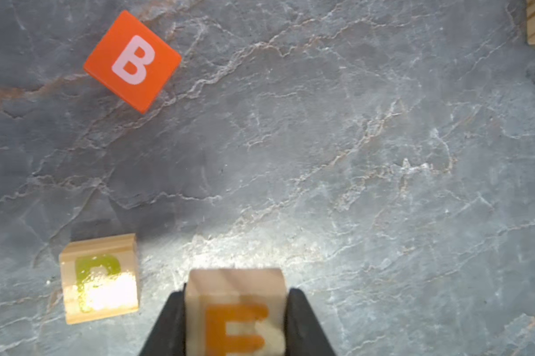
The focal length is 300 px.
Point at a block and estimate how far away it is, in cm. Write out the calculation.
Location: (98, 264)
Endpoints: (61, 283), (137, 274)
Size in the image = sqrt((137 - 61)^2 + (283 - 274)^2) = 77 px
Real size: about 3.0 cm
Depth = focal length * real size / size in the image = 300 * 3.0 / 77 = 11.7 cm
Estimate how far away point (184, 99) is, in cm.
14.3
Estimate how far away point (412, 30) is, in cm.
16.7
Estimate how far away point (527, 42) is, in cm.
18.4
